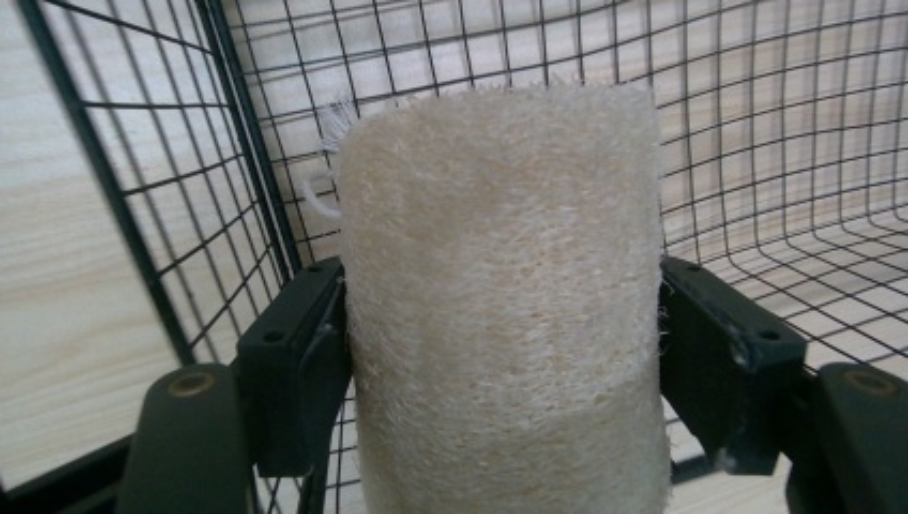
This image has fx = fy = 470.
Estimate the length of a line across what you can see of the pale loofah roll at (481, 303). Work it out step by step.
Actual span ~ 5.1 cm
Edges: (350, 308), (656, 297)
Span in pixels = sqrt((656 - 350)**2 + (308 - 297)**2) = 306 px
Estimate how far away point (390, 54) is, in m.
0.146
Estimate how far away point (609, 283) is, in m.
0.069
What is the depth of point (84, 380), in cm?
15.6
